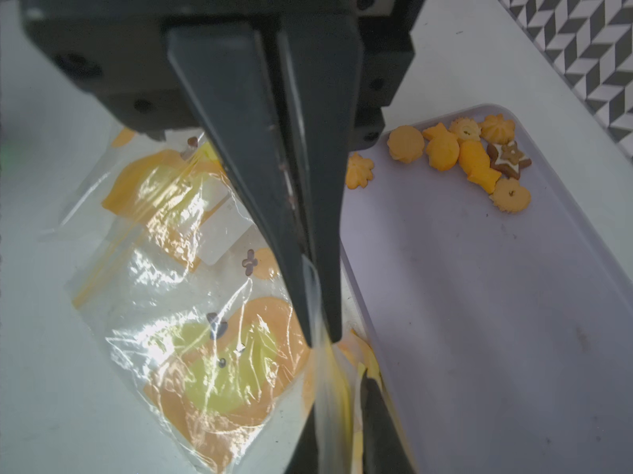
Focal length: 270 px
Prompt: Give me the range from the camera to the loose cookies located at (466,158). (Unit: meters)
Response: The depth is 0.314 meters.

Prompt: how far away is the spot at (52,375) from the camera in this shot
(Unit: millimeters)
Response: About 224 millimeters.

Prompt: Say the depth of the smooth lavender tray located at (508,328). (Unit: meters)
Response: 0.258 meters or so.

